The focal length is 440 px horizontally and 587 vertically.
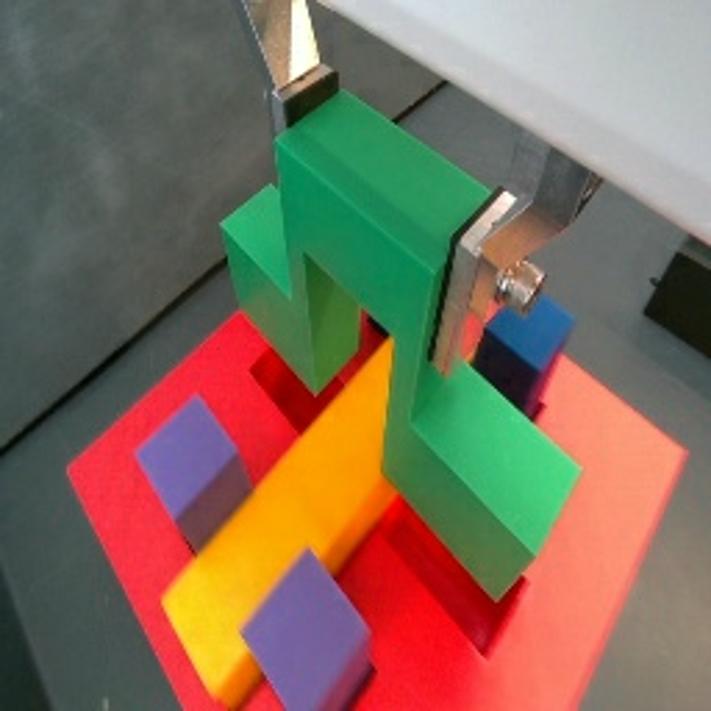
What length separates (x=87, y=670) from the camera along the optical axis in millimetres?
233

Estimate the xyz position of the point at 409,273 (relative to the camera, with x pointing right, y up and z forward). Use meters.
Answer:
(0.017, 0.017, 0.117)

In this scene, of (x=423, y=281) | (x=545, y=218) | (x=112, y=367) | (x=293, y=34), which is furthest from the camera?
(x=112, y=367)

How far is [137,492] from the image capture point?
8.73 inches

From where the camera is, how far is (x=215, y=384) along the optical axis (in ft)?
0.823

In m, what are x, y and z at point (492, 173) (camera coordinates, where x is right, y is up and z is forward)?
(0.140, 0.134, 0.417)

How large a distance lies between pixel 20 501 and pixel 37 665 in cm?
8.5

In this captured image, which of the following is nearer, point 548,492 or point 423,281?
point 423,281

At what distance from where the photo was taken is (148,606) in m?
0.196

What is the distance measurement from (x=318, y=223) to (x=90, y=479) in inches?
6.77

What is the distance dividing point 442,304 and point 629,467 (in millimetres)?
158

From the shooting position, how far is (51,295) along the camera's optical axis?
0.308 metres

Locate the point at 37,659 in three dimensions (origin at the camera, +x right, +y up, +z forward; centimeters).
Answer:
(-17.1, -12.4, 23.8)

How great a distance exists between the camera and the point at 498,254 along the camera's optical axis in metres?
0.103

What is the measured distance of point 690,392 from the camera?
0.296 m

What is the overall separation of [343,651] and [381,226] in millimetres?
98

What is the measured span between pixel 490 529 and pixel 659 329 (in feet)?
0.857

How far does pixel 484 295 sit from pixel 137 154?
1.040 ft

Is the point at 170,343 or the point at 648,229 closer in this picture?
the point at 170,343

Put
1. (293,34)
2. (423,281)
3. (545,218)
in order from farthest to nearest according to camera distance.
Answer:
(293,34), (423,281), (545,218)

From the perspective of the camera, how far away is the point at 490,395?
162mm

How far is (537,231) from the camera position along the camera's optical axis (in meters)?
0.096
